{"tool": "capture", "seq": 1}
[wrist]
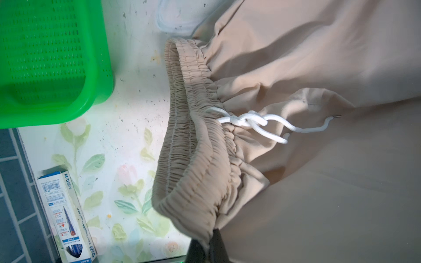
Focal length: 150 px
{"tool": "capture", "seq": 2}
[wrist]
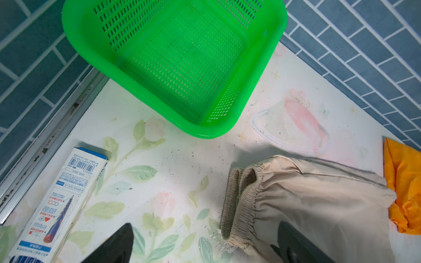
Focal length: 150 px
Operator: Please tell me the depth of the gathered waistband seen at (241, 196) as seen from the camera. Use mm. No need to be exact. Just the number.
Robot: 274
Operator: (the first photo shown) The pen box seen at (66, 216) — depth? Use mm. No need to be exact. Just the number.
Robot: 287
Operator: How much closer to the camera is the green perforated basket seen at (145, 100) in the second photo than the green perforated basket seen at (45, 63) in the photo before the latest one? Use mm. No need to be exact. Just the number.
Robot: 69
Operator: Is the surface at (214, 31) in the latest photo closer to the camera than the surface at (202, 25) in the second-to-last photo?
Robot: Nope.
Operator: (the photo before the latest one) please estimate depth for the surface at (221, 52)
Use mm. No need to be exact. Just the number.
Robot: 239
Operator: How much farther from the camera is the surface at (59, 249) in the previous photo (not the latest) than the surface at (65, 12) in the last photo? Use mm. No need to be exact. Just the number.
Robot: 113
